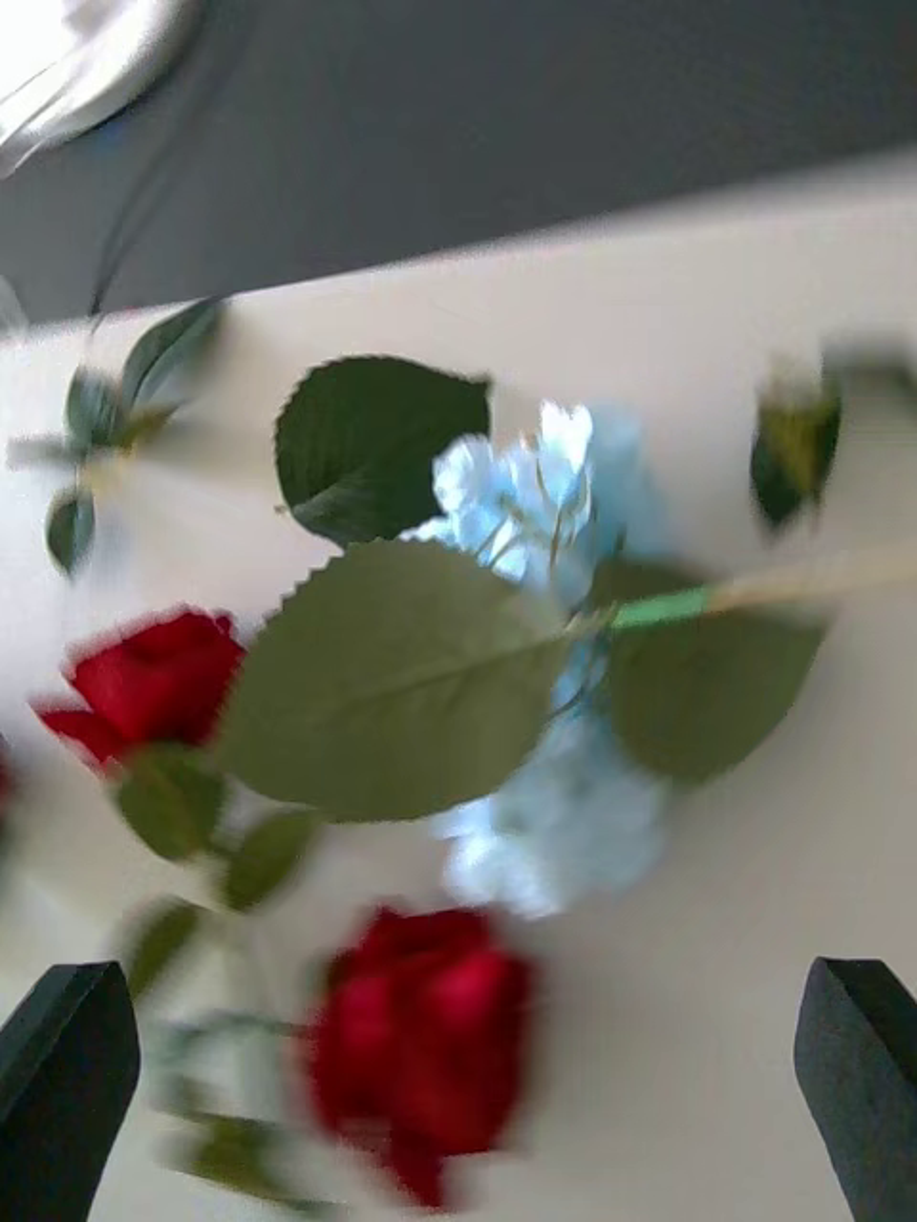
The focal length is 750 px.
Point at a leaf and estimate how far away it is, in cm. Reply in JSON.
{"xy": [381, 680], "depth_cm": 23.3}
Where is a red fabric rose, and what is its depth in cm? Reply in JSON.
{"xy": [411, 1045], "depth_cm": 22.6}
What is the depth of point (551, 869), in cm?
23.9
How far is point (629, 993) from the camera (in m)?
0.276
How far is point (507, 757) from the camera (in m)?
0.227
